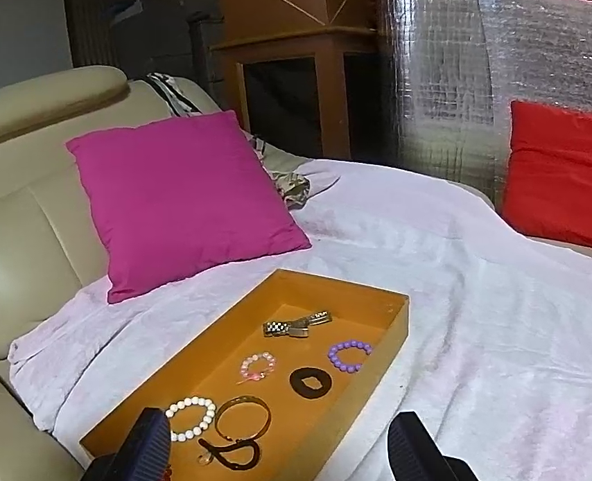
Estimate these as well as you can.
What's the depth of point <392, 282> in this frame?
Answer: That's 0.667 meters.
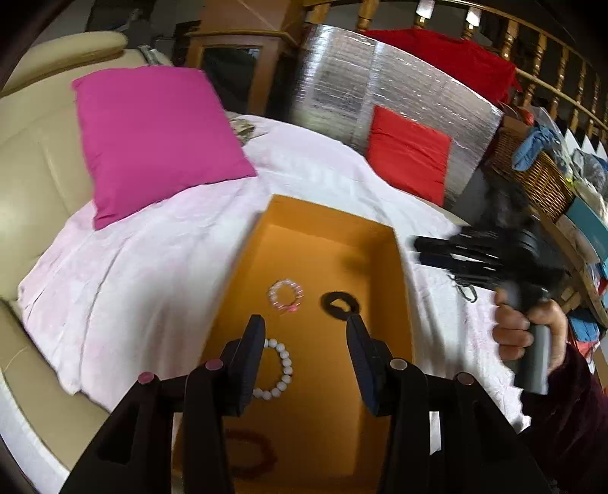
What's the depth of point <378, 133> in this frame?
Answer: That's 0.851 meters.
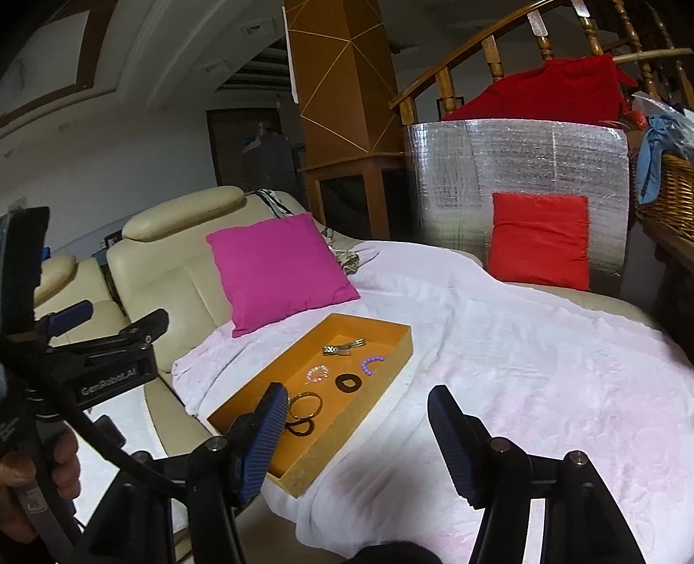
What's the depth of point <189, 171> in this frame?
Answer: That's 3.722 meters.
